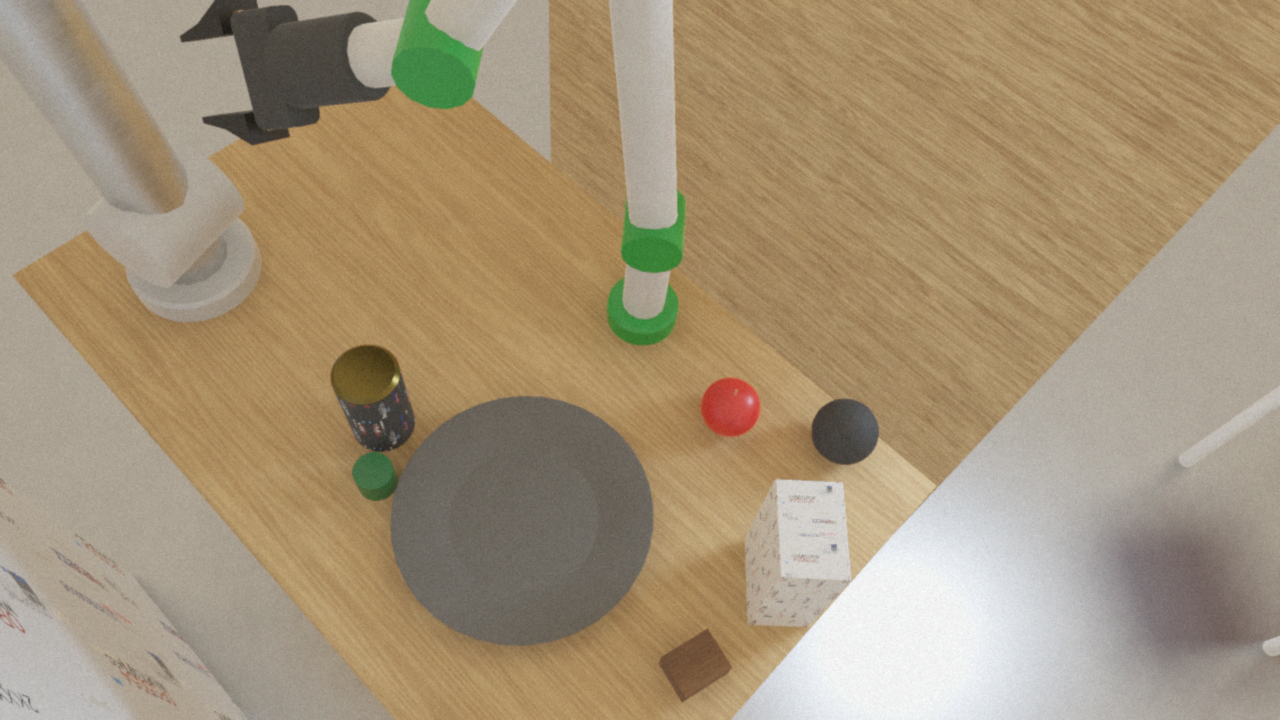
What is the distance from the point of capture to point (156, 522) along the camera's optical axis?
1.76 m

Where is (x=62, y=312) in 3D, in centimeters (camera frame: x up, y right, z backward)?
(5.3, -64.4, -107.4)

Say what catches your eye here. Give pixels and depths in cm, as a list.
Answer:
- box [796,553]: 82.9 cm
- ball [845,431]: 99.8 cm

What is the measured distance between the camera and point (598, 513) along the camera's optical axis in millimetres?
1002

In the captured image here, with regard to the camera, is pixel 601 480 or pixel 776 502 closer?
pixel 776 502

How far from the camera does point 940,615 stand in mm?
1780

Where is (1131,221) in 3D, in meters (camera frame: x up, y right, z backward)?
(0.144, 0.509, -0.998)

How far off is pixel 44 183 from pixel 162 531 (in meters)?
0.89

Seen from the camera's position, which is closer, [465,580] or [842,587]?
[842,587]

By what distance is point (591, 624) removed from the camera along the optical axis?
0.93 meters

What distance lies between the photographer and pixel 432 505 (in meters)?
0.99

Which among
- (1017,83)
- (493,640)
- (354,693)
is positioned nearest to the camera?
(493,640)

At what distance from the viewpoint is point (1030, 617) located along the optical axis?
1.79 m

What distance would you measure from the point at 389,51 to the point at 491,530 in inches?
19.15

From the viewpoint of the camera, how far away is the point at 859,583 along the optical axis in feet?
5.90

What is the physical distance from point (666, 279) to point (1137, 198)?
1.592 feet

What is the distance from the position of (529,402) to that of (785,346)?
2.342ft

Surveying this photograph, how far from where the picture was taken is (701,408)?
104.0 centimetres
